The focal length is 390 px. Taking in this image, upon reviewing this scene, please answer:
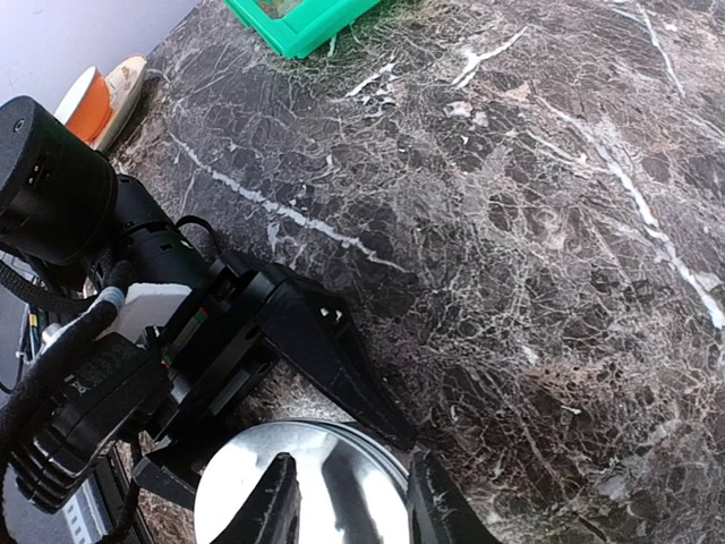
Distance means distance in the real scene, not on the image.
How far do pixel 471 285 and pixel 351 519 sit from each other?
111 millimetres

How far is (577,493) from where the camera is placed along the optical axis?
12.1 cm

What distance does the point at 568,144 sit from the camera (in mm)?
166

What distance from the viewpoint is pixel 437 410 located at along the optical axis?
0.157m

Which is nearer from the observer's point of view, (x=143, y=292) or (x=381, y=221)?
(x=143, y=292)

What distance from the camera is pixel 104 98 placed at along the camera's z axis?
38.7 cm

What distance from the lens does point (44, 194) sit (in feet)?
0.386

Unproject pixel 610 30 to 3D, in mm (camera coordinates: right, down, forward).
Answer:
(161, -151, 172)

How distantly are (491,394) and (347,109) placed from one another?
189 mm

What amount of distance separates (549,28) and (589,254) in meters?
0.153

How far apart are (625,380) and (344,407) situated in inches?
4.52

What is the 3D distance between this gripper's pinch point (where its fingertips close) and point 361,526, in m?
0.021

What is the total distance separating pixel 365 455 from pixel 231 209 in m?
0.196

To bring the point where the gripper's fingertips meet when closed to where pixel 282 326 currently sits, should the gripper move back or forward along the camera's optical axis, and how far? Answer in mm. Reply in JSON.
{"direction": "forward", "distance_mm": 43}

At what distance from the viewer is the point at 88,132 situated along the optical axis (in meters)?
0.387

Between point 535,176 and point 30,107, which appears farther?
point 535,176

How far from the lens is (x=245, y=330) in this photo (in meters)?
0.139

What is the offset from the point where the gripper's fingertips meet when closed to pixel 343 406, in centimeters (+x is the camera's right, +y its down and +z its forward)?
(-0.3, -0.2, 4.6)

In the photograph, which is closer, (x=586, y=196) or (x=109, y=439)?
(x=109, y=439)

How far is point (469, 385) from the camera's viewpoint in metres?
0.155

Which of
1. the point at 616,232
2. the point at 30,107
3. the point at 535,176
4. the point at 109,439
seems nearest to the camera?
the point at 109,439

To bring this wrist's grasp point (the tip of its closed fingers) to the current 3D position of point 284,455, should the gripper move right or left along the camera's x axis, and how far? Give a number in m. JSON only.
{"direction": "left", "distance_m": 0.017}

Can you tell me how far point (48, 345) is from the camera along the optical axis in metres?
0.072

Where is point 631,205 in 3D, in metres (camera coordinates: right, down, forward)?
(0.128, -0.031, 0.145)

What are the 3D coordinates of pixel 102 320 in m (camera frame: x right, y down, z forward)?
(-0.068, 0.013, 0.090)

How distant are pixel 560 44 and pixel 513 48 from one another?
30 mm

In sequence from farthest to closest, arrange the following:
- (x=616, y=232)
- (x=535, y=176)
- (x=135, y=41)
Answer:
(x=135, y=41) → (x=535, y=176) → (x=616, y=232)
